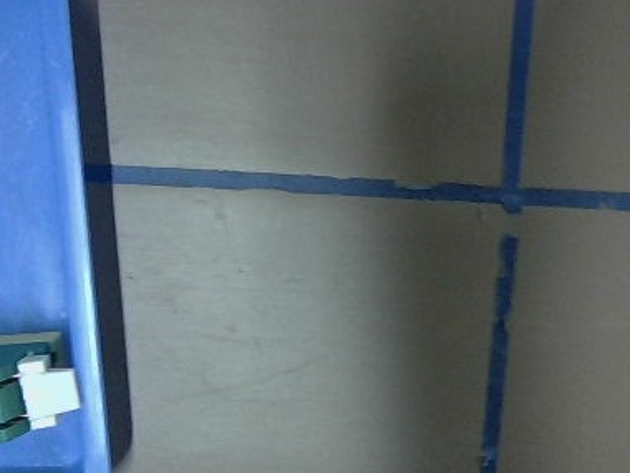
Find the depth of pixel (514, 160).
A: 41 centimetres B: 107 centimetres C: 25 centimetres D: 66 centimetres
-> A
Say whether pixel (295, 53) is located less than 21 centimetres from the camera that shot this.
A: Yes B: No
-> B
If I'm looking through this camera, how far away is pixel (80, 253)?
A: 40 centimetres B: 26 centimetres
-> A
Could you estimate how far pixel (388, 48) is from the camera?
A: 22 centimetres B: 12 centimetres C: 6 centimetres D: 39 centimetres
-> D
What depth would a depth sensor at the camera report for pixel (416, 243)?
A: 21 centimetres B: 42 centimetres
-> B
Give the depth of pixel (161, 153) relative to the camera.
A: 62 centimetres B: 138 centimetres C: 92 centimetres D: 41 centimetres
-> D
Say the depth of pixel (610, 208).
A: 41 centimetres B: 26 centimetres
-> A
